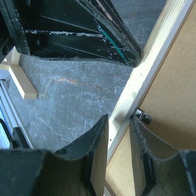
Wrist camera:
Taken left-right from the claw, the small metal clip at (143, 116) is located 2.1 cm right.
